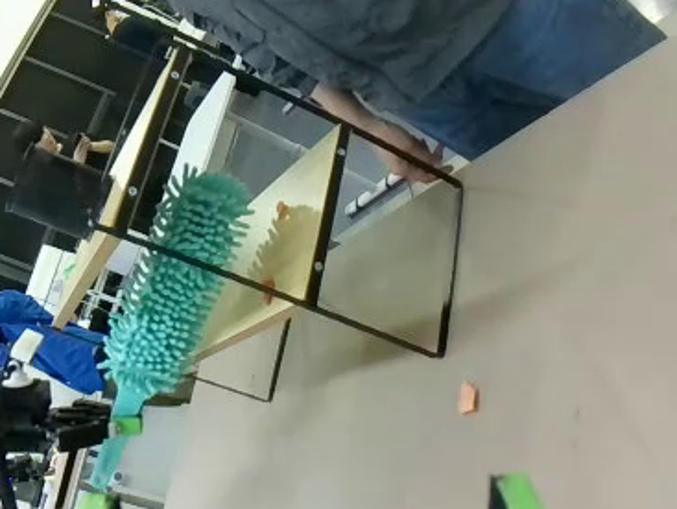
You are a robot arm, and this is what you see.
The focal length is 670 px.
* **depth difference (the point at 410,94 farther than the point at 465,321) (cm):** 20.3
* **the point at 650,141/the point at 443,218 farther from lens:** point at 443,218
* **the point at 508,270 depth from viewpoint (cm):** 61.1
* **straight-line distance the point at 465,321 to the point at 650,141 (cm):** 24.9
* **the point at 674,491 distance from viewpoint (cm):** 36.9
